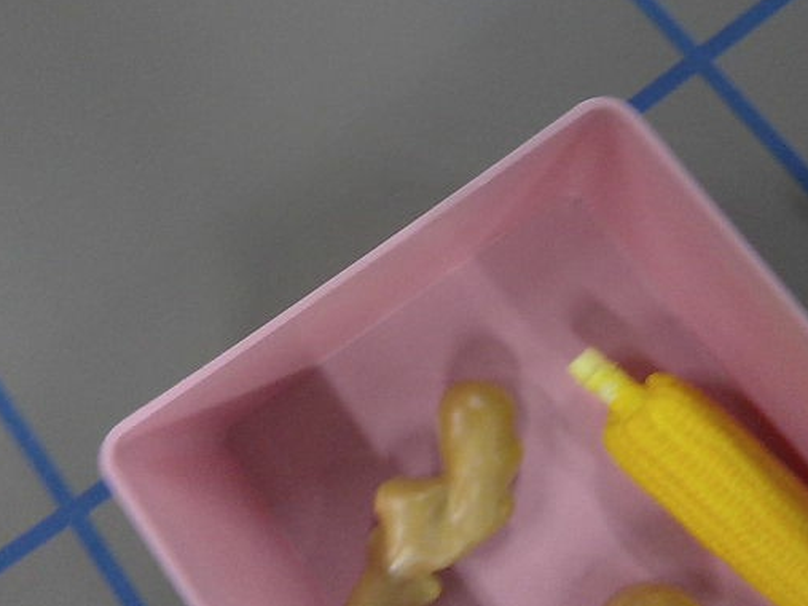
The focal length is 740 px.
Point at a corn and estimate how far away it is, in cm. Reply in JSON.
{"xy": [671, 439], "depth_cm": 31.8}
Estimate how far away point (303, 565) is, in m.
0.344
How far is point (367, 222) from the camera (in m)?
0.377
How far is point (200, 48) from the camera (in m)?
0.396
